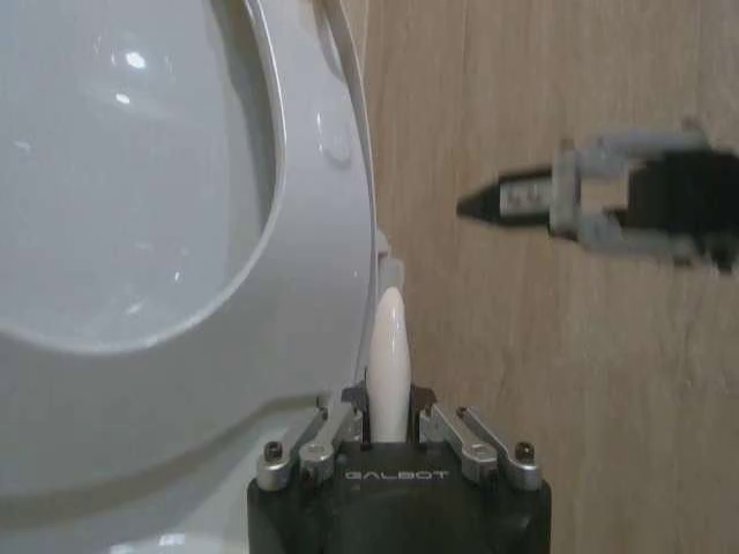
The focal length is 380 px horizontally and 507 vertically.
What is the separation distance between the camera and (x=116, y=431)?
20.3 centimetres

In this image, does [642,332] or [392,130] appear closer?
[642,332]

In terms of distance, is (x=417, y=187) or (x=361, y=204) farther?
(x=417, y=187)

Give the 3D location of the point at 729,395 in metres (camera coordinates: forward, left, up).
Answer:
(0.356, -0.348, -0.083)

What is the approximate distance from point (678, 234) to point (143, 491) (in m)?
0.292

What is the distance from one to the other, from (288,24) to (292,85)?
0.046 meters

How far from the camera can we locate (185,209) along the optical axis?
28.0cm

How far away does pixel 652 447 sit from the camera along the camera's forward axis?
396mm

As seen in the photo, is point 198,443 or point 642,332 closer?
point 198,443

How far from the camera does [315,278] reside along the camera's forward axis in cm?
27.5

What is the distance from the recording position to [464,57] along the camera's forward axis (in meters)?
0.611

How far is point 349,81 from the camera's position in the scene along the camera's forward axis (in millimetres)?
330

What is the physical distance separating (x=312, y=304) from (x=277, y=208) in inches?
2.26

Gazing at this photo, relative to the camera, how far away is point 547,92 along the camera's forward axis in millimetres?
506

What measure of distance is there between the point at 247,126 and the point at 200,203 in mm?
61

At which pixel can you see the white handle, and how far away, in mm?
(389, 365), 183 mm

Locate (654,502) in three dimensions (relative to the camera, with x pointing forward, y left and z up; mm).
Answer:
(392, -304, -177)

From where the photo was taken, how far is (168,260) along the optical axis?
26.7 centimetres
